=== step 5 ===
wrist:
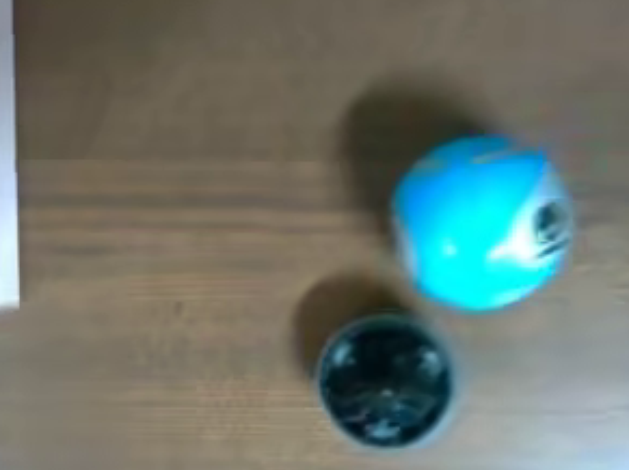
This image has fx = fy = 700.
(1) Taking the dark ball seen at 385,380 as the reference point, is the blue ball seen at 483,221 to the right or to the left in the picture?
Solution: right
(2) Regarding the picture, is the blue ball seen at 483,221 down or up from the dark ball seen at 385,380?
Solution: up
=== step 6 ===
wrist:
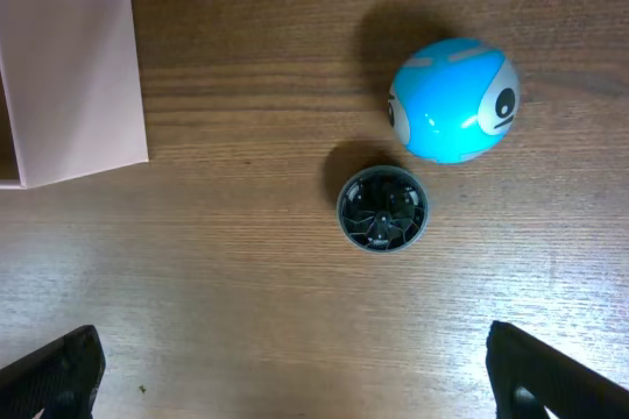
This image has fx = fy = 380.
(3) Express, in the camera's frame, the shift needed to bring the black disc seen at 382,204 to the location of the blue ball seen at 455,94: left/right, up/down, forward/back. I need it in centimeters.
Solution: right by 2.0 cm, up by 4.8 cm, back by 4.7 cm
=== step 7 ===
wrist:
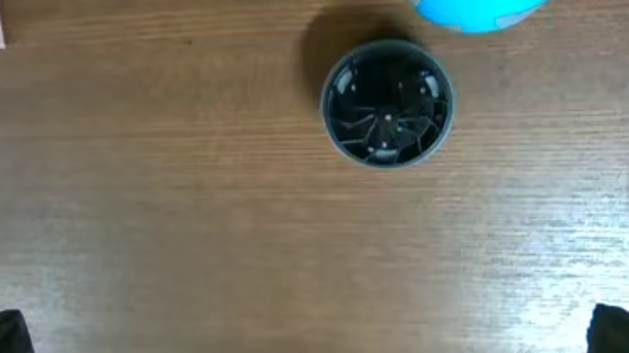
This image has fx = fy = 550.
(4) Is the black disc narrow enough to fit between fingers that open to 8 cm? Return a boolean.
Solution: true
